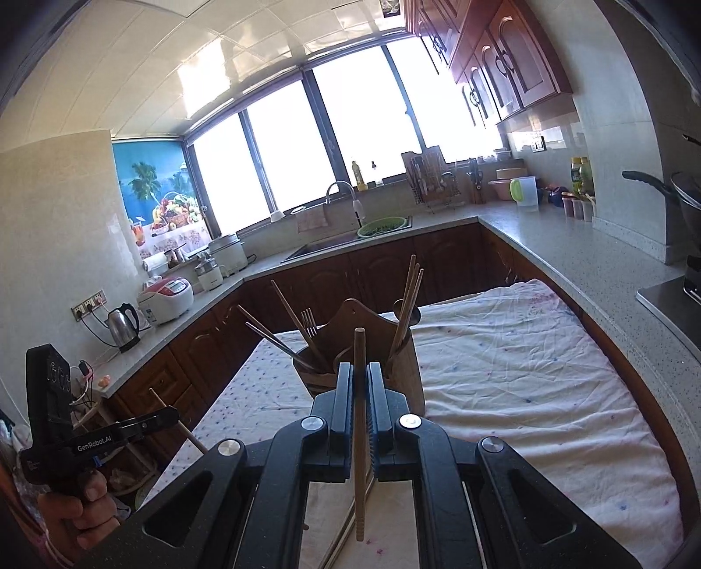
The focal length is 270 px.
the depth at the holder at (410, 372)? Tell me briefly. It's roughly 31 cm from the lens.
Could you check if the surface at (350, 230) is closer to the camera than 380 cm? Yes.
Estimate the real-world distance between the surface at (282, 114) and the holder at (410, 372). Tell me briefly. About 231 cm apart.
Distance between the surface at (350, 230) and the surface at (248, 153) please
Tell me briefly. Somewhere around 120 cm.
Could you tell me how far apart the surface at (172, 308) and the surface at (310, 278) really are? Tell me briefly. Best guess: 80 cm.
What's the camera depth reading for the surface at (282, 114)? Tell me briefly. It's roughly 179 cm from the lens.
